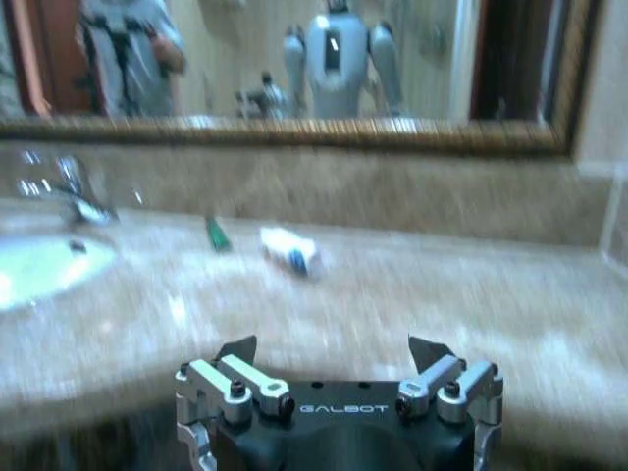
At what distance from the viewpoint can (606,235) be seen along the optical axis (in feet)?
1.94

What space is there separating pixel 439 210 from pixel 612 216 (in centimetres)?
30.3

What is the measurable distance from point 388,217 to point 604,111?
0.40 meters

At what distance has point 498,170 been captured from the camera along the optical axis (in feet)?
2.00

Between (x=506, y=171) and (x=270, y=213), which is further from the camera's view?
(x=270, y=213)

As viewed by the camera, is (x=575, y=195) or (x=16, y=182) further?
(x=16, y=182)

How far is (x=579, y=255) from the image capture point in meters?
0.61

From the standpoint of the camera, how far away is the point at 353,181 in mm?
675

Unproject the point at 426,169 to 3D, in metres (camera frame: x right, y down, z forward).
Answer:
(0.221, -0.110, 0.639)

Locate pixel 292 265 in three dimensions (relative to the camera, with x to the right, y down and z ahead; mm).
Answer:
(-41, 30, 567)

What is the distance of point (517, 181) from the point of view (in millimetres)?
606

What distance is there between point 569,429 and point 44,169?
112.3 cm

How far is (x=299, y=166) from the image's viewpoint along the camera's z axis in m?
0.69

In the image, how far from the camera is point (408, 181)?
2.131 feet

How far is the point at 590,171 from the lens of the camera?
0.58m

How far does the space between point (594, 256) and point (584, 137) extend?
170mm

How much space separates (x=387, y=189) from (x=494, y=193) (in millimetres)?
204

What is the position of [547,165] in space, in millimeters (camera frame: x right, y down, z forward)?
(434, -109, 595)

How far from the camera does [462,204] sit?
0.64 meters

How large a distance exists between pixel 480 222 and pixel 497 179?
0.07 metres

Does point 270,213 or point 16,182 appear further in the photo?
point 16,182
